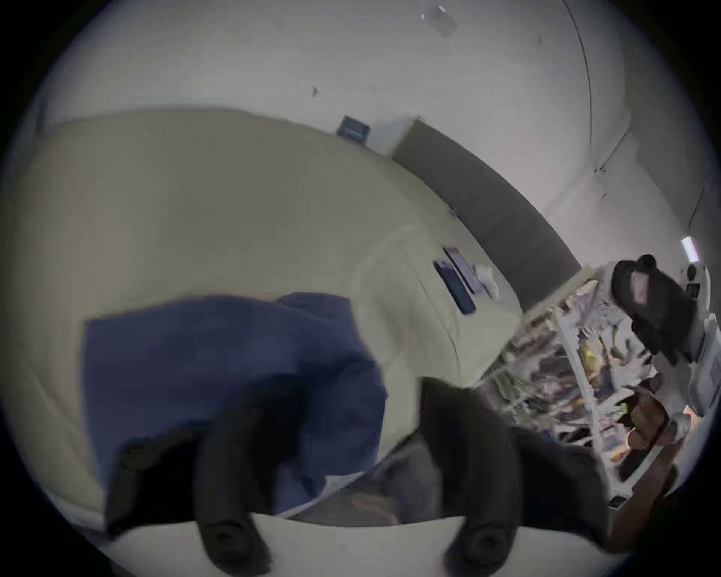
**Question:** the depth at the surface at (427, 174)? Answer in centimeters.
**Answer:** Approx. 92.5 centimeters

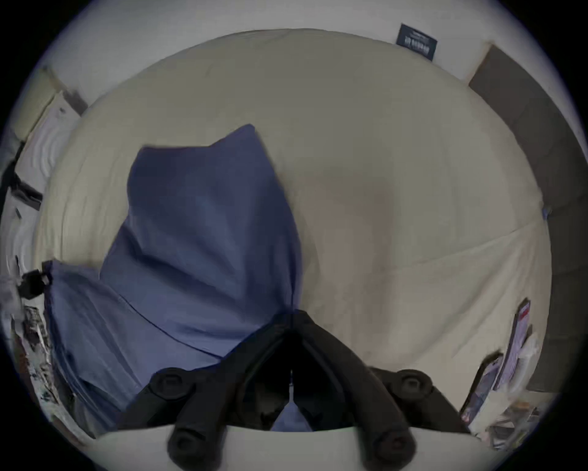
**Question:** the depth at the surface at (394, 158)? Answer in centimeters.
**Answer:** Approx. 13.7 centimeters

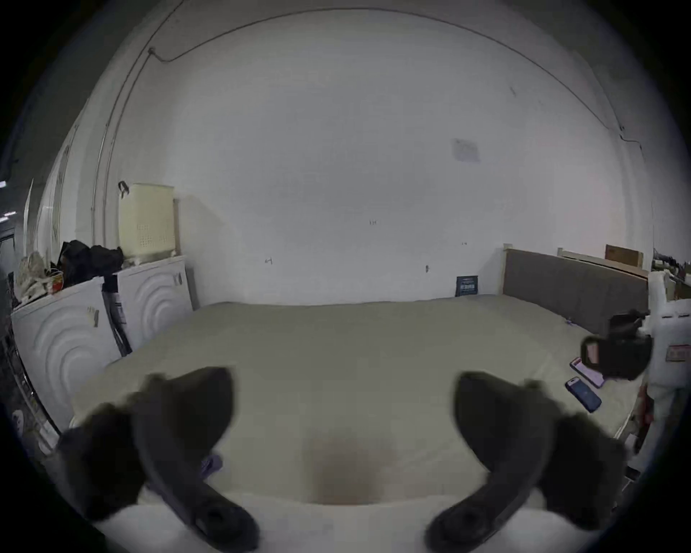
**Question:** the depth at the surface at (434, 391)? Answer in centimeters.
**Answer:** Approx. 44.2 centimeters

